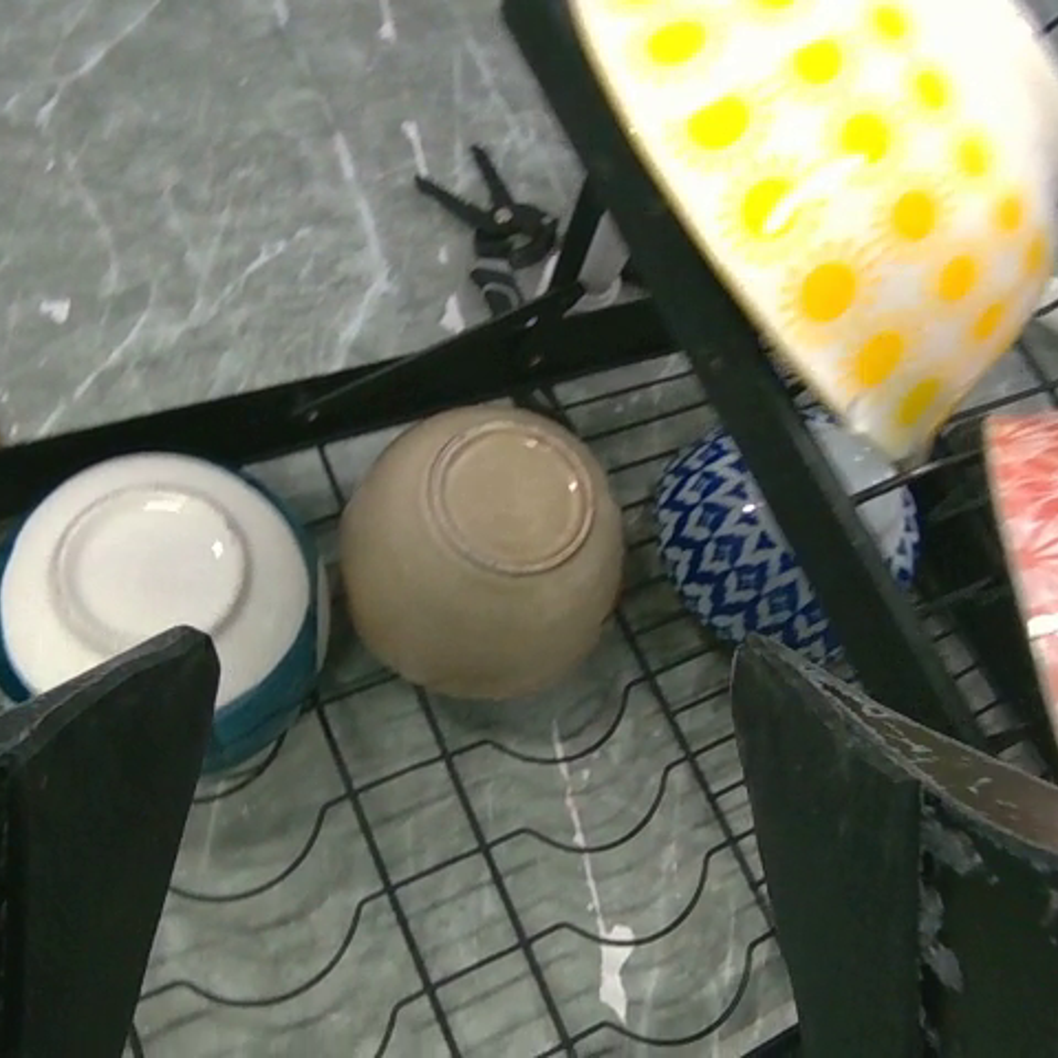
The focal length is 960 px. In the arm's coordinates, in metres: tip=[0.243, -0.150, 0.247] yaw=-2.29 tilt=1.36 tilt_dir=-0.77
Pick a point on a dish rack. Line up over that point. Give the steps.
Dish rack: pixel (468, 880)
Going straight down, the gripper lands at: (334, 854)
Offset right in the picture ≈ 0.051 m
Offset up in the picture ≈ -0.008 m
Picture right, in the arm's axes = (cos(yaw), sin(yaw)) = (cos(-2.29), sin(-2.29)) = (-0.659, -0.752)
Picture up, in the arm's axes = (-sin(yaw), cos(yaw)) = (0.752, -0.659)
Move = offset right * picture right + offset up * picture up = 0.051 * (-0.659, -0.752) + (-0.008) * (0.752, -0.659) = (-0.040, -0.033) m
Target = tip + move = (0.243, -0.150) + (-0.040, -0.033) = (0.203, -0.183) m
Length of the move = sqrt((-0.040)^2 + (-0.033)^2) = 0.052 m
Lined up already (within 0.02 m)? 0.052 >= 0.02, so no
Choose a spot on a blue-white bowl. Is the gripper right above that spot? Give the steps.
Blue-white bowl: pixel (728, 560)
Going straight down, the gripper lands at: (334, 854)
Offset right in the picture ≈ 0.141 m
Offset up in the picture ≈ 0.113 m
Picture right, in the arm's axes = (cos(yaw), sin(yaw)) = (cos(-2.29), sin(-2.29)) = (-0.659, -0.752)
Picture up, in the arm's axes = (-sin(yaw), cos(yaw)) = (0.752, -0.659)
Move = offset right * picture right + offset up * picture up = 0.141 * (-0.659, -0.752) + 0.113 * (0.752, -0.659) = (-0.008, -0.180) m
Target = tip + move = (0.243, -0.150) + (-0.008, -0.180) = (0.235, -0.330) m
Length of the move = sqrt((-0.008)^2 + (-0.180)^2) = 0.180 m
Lined up (within 0.02 m)? 0.180 >= 0.02, so no
